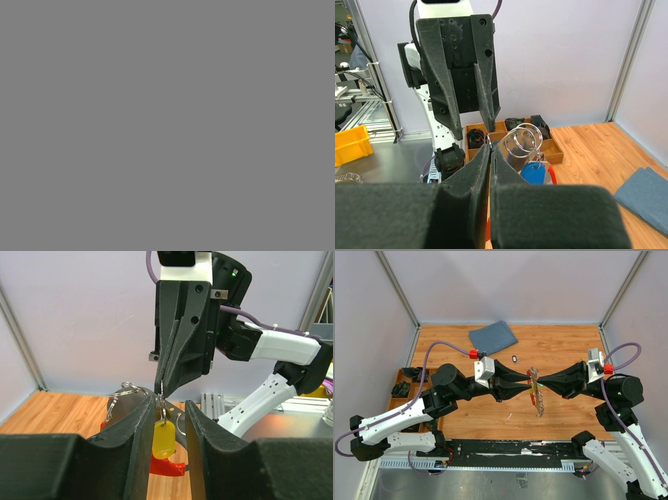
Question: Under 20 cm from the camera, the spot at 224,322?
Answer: no

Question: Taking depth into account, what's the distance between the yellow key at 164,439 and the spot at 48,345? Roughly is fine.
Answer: around 82 cm

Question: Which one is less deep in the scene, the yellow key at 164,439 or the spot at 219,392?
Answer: the yellow key at 164,439

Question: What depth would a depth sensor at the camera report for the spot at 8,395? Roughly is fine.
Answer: around 77 cm

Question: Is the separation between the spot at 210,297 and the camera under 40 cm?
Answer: yes

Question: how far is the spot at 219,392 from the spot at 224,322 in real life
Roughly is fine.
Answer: around 57 cm

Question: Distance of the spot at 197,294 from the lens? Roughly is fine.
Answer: around 20 cm

